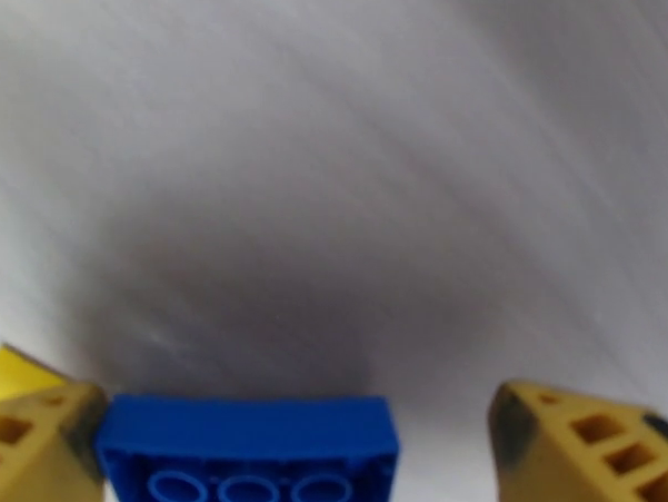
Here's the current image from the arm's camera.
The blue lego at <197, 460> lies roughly 2.8 cm from the fingertips.
